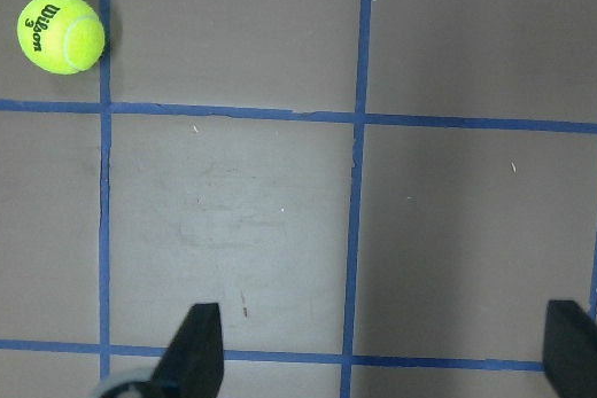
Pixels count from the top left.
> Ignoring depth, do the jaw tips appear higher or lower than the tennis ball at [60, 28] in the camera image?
lower
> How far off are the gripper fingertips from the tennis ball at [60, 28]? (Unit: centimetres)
40.8
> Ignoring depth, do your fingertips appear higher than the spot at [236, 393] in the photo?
yes
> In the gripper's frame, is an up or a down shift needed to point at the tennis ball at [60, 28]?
up
